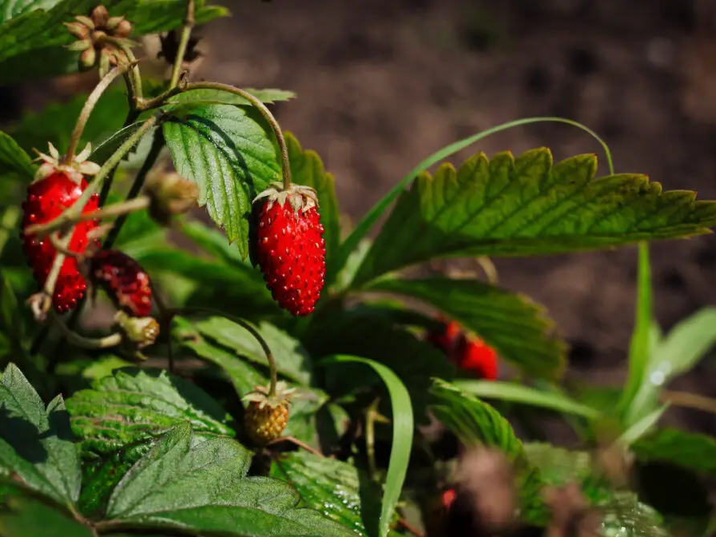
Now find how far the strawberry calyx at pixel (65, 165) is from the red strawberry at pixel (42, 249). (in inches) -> 0.4 inches
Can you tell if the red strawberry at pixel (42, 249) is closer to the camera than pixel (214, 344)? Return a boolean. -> true
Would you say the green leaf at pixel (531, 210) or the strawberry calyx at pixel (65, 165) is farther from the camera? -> the green leaf
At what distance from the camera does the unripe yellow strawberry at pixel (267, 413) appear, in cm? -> 16.9 centimeters
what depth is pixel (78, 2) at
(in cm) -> 16.6 centimeters
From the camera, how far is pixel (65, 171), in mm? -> 154 millimeters
